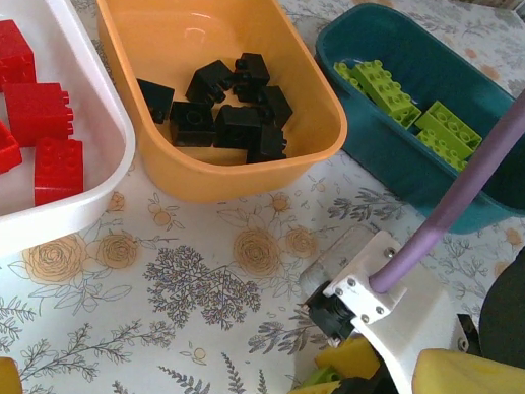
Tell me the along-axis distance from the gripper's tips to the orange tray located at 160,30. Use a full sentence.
Depth-wise, along the approach, the orange tray located at 160,30 lies in front of the fingers by 365 millimetres.
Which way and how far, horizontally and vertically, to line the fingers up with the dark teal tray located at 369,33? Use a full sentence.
In the plane normal to the approach direction, the tool must move to align with the dark teal tray located at 369,33 by 170 millimetres to the right and 78 millimetres up.
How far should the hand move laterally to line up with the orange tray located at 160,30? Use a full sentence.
The left/right gap between the gripper fingers and the orange tray located at 160,30 measures 50 millimetres to the left.
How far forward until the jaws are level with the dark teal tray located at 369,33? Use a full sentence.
Along the gripper's pointing direction, the dark teal tray located at 369,33 lies ahead of the fingertips by 406 millimetres.
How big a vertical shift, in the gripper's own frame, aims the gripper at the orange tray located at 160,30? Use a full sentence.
In the wrist camera image, the vertical offset of the orange tray located at 160,30 from the gripper's pointing line is 78 millimetres up.
